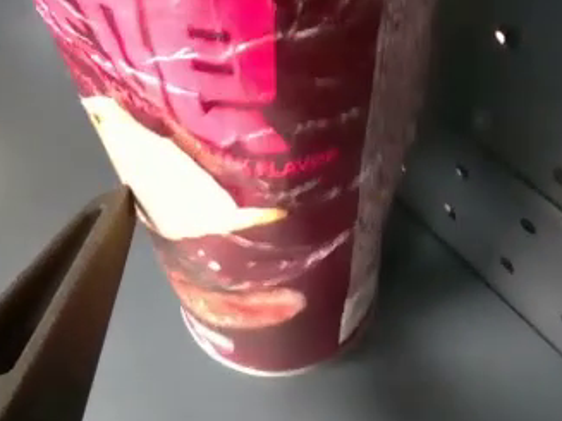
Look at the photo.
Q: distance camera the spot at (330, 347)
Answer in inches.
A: 6.6
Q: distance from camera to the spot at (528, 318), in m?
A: 0.179
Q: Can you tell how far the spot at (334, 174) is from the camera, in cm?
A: 9.6
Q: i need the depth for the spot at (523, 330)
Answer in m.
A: 0.181
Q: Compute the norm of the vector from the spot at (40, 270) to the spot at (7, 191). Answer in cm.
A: 15.3
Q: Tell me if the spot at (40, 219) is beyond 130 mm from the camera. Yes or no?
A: yes
